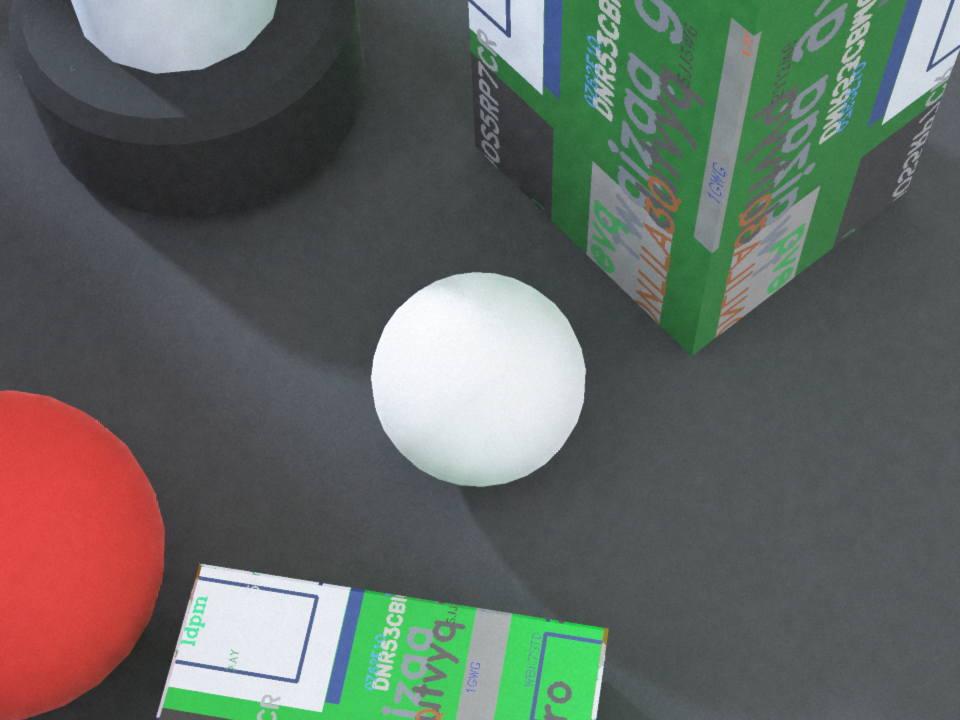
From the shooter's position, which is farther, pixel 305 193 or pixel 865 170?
pixel 305 193

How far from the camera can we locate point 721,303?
0.320 meters

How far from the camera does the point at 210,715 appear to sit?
267mm

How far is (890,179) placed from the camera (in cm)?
33.7

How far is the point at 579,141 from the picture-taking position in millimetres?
314

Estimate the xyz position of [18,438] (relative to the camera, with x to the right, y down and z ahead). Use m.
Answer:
(-0.081, 0.014, 0.267)

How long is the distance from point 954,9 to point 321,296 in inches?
5.74

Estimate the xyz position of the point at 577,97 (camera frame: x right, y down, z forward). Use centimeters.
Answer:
(1.9, -5.2, 30.3)

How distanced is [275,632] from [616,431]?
89 millimetres

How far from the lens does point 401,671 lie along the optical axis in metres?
0.270

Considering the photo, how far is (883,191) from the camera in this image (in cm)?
34.0

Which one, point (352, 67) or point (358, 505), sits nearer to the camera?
point (358, 505)

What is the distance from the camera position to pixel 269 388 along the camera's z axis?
331 mm

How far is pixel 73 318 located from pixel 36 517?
0.297 ft

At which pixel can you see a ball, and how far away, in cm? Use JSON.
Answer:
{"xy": [478, 379], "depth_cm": 28.5}

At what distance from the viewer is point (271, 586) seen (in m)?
0.278

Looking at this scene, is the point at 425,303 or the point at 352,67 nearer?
the point at 425,303

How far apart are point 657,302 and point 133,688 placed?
13.4cm
